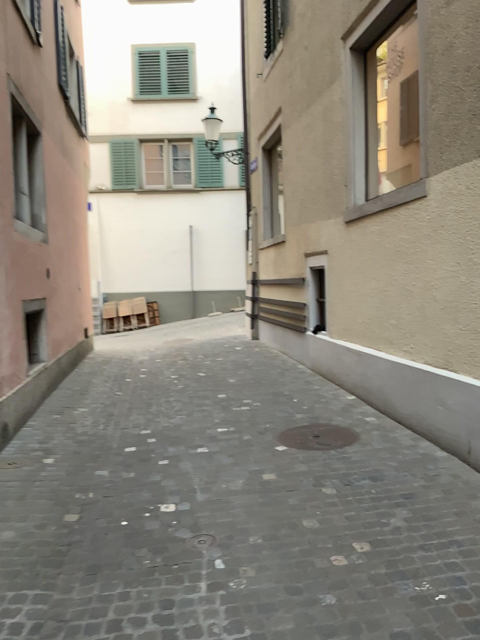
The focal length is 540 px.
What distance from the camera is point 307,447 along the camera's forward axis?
4.36 metres

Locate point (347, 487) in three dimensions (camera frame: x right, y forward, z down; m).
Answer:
(0.70, 3.55, 1.12)

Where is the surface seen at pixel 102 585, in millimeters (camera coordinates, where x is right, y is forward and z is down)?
(-669, 2590, 1289)

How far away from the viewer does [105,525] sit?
319cm

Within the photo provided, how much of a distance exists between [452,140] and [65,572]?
378cm

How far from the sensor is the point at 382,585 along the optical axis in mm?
2490

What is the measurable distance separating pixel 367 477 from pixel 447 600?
1.33m

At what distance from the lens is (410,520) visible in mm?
3061

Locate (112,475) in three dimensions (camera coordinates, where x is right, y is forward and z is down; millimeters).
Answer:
(-946, 3947, 1155)

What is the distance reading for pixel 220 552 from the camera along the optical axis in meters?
2.83

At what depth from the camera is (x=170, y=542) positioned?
296 centimetres

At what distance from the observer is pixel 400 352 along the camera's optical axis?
488cm

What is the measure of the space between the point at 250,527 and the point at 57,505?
4.20 feet

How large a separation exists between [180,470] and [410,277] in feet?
8.18

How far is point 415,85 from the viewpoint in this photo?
4691mm

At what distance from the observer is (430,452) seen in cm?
410
